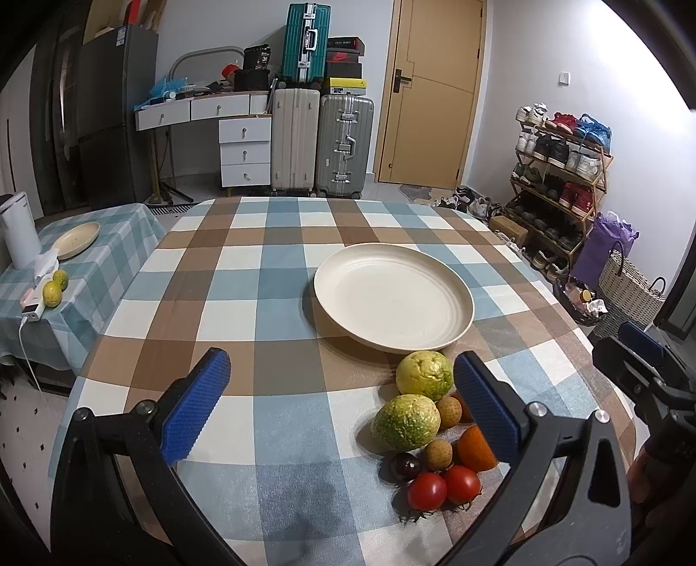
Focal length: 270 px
Q: Work out how far the point at (404, 93) is from the camera's viewpoint. Give it in feet. Just the number.
A: 6.2
Q: Work out how far the point at (195, 176) is from the camera's viewpoint. Give it in feet. Just the number.
A: 6.3
Q: Work out how far the point at (359, 254) is from the camera's viewpoint. Give it in feet. Just the number.
A: 1.3
Q: Work out how far the point at (449, 135) is from the camera's viewpoint. Give it in feet. Just the number.
A: 7.1
Q: Work out how far the point at (291, 454) is from the camera's viewpoint. Give it in feet. Just the number.
A: 0.6
Q: Work out how far the point at (449, 164) is from the camera's viewpoint. Give it in feet. Just the number.
A: 7.7
Q: Tell me how far into the scene the point at (188, 478) sits, measured from the camera. Give it in feet. Just the number.
A: 0.4
Q: What's the straight distance from the point at (449, 135) over to the point at (291, 454)? Give it in feet. Just the number.
A: 8.8
